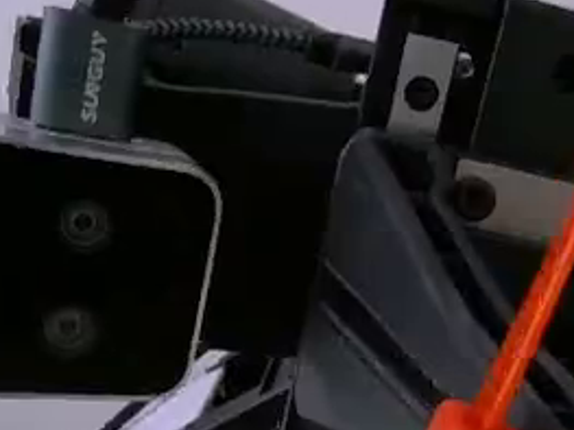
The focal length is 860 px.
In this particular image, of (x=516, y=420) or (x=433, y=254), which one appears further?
(x=433, y=254)

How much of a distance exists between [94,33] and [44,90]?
0.012 meters

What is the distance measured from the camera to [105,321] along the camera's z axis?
0.145 metres

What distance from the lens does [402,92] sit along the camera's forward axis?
15.0 centimetres

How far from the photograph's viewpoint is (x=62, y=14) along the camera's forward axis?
145 mm

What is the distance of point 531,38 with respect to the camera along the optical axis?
143 millimetres

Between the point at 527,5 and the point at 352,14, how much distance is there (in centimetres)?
68.7

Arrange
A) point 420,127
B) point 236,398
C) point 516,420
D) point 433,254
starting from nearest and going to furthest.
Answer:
point 516,420 < point 433,254 < point 420,127 < point 236,398

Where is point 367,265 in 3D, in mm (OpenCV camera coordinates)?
(12, 7, 124)

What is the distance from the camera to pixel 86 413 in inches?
33.00

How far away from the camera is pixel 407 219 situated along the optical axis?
0.116m

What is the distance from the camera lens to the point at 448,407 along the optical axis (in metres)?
0.084

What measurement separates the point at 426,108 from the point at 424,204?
0.117ft

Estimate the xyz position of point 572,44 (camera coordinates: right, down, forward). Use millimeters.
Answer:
(48, -29, 142)

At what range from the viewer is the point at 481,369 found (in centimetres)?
9.1

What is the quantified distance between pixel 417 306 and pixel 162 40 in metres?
0.114

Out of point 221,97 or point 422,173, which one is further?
point 221,97

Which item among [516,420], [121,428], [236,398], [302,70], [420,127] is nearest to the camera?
[516,420]

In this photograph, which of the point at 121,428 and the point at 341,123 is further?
the point at 121,428

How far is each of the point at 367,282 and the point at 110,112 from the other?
0.176 feet

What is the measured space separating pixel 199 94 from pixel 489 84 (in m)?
0.053

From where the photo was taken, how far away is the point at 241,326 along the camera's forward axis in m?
0.170

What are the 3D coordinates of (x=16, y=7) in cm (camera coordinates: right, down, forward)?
(-23.1, -17.8, 80.7)
